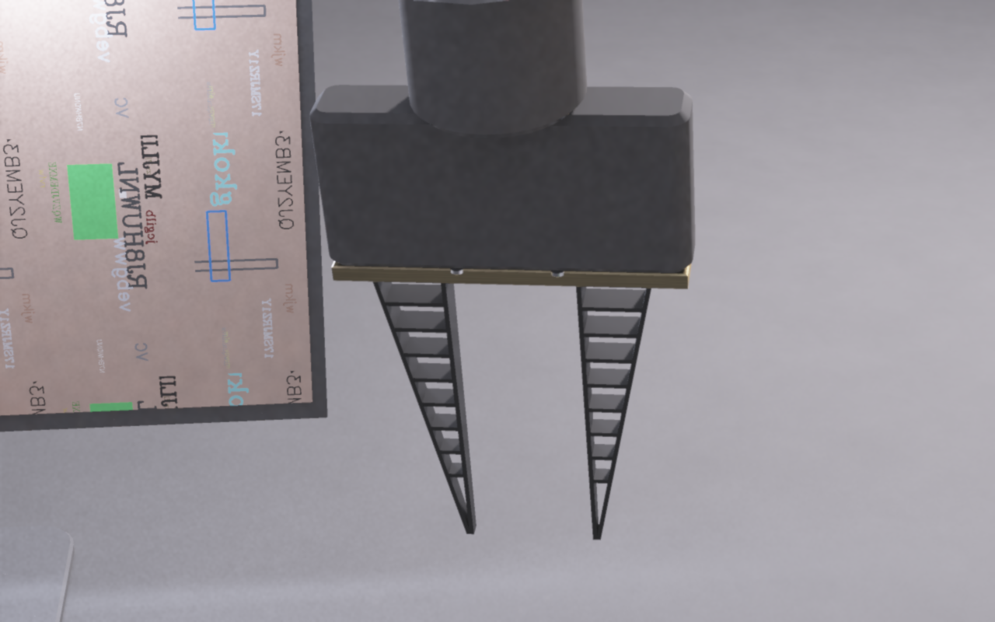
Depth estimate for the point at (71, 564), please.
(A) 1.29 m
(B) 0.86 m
A
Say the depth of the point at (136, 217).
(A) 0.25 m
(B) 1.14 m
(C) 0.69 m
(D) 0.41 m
B
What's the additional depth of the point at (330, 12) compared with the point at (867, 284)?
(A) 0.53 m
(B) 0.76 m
B
